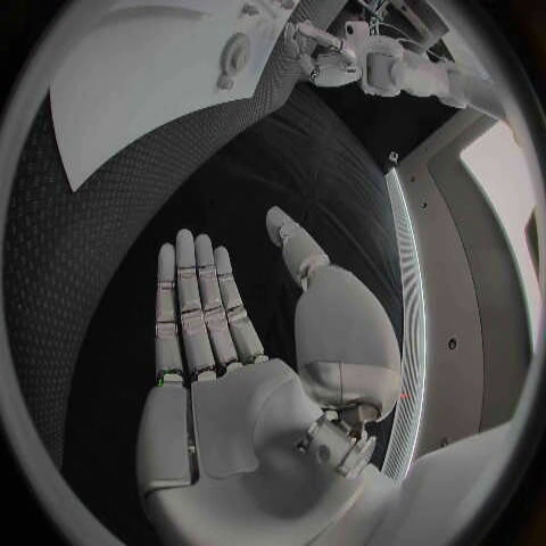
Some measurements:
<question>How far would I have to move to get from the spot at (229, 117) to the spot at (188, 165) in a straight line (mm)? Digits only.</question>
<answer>136</answer>
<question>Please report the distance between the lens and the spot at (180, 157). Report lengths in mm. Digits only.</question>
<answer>215</answer>
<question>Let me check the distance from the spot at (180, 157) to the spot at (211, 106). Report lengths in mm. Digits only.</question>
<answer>91</answer>
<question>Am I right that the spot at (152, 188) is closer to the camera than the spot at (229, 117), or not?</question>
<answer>Yes</answer>
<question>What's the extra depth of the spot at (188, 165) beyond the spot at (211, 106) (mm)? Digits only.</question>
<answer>59</answer>
